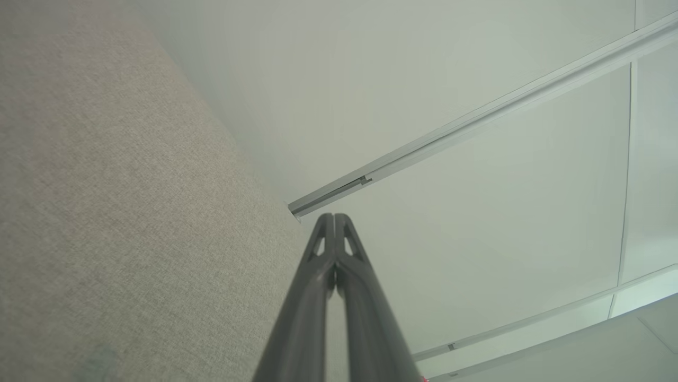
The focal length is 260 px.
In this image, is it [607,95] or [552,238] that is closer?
[607,95]

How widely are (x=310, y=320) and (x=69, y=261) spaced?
16.2 cm

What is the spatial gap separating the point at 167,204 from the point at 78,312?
0.102m

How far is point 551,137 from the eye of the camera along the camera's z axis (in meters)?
0.734

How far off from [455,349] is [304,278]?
1462 mm

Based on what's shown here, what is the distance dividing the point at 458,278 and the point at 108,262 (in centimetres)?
107.7

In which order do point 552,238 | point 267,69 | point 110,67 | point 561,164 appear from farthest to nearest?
1. point 552,238
2. point 561,164
3. point 267,69
4. point 110,67

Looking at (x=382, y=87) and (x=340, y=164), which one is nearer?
(x=382, y=87)

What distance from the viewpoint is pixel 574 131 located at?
0.727m

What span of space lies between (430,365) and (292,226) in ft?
4.017

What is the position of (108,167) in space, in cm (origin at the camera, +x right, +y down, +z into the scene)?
(-16.8, -2.3, 18.0)

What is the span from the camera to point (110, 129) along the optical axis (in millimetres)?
195

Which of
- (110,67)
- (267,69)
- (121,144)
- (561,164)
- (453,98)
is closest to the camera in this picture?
(121,144)

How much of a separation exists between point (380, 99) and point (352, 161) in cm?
18.0

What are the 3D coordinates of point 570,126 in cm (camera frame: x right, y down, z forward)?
(66.3, -21.0, 72.0)

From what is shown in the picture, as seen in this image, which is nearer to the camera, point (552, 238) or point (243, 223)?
point (243, 223)

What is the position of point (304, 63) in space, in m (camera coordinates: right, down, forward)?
(-0.084, -0.324, 0.609)

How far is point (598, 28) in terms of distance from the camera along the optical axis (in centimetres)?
60.0

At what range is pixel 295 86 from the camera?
63.2 centimetres

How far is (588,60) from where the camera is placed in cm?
62.9

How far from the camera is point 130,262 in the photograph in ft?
0.548

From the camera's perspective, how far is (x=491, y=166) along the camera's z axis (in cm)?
77.8

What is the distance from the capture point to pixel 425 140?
73.2 centimetres
